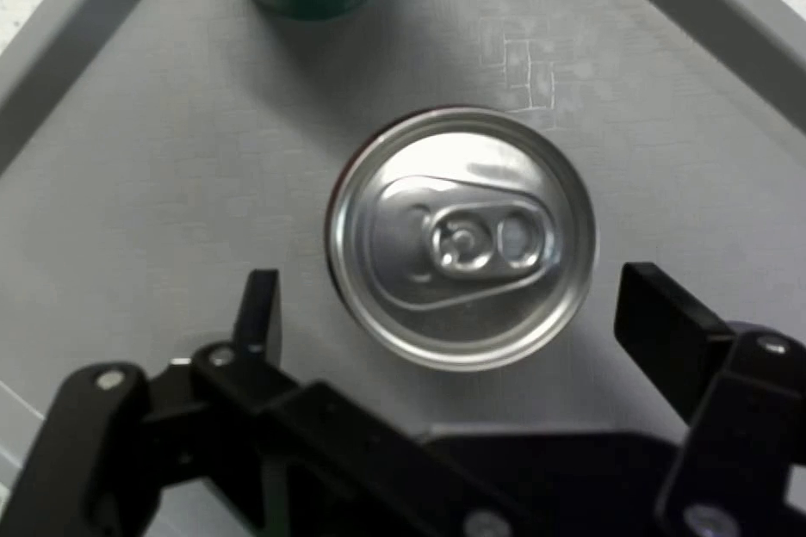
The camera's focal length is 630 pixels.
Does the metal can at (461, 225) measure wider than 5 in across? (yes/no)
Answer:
no
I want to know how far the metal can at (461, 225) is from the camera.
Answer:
Maybe 154 mm.
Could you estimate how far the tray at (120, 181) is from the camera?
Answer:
235 mm.
